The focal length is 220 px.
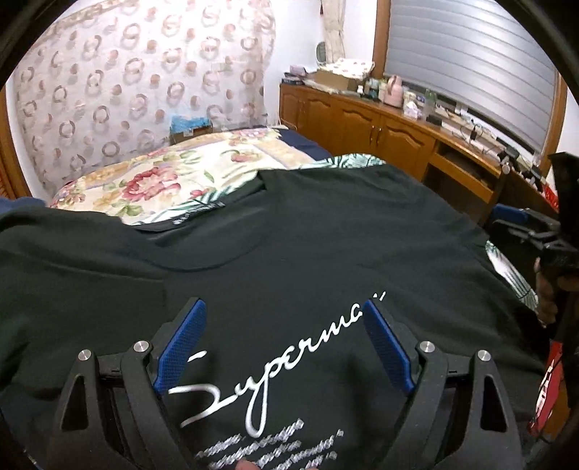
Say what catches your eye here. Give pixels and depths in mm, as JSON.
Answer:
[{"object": "black T-shirt", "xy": [326, 235], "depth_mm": 202}, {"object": "floral bedspread", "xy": [174, 181], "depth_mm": 788}]

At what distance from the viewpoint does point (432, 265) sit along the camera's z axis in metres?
0.18

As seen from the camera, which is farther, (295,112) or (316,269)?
(295,112)

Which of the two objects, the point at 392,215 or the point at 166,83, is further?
the point at 166,83

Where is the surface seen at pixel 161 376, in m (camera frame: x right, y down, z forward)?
(-0.042, 0.045, 0.058)

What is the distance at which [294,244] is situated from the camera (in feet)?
0.63

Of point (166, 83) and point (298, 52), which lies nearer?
point (166, 83)

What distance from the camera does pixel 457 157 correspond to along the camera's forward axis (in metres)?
0.87

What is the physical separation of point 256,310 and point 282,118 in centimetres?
209.2

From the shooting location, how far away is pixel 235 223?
0.22 metres

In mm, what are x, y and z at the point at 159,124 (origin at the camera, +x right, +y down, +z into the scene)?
(-963, -921, 1346)

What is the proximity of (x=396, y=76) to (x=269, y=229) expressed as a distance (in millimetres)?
1584

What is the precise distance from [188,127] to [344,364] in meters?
1.75

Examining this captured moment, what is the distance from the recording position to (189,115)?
1.44 m

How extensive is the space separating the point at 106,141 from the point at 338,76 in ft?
5.83

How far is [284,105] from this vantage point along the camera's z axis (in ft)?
5.71

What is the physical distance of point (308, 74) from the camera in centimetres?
139.6

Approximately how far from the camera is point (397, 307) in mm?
152
